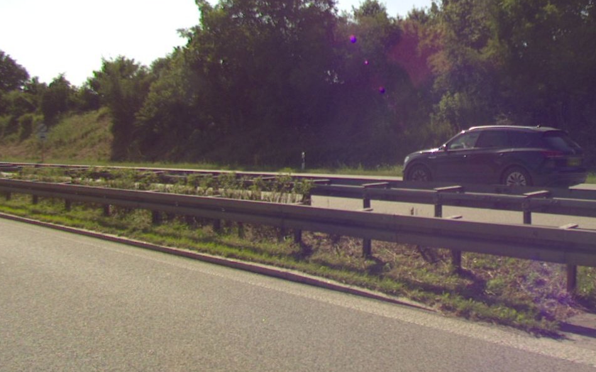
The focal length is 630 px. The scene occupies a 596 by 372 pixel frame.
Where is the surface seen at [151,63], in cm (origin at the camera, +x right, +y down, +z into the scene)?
(-1354, -1138, 6184)

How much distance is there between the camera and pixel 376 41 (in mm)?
37368

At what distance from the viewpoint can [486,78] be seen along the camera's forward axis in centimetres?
2802

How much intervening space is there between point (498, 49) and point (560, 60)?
3118 millimetres

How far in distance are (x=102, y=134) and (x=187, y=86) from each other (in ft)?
68.3

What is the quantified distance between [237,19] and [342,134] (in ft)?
40.3

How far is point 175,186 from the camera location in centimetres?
1186

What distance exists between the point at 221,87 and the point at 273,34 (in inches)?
234

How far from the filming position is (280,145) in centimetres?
4148

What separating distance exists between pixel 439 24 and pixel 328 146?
31.5ft

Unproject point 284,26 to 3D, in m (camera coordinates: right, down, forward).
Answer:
(-0.95, -11.22, 45.32)

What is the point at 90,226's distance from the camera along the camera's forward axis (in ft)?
39.0

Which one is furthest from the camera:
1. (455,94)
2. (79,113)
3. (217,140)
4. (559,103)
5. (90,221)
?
(79,113)

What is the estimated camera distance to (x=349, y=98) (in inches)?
1546

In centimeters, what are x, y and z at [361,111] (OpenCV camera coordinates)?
(385, -435, 3758)

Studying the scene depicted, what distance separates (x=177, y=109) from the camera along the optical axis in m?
55.7

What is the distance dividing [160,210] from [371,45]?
28.4 meters

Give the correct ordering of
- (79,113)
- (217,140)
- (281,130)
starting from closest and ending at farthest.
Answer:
(281,130) → (217,140) → (79,113)

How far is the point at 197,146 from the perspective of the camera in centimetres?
4813

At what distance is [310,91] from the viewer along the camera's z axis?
41.3 meters

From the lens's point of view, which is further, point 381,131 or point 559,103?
point 381,131

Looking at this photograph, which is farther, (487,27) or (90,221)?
(487,27)
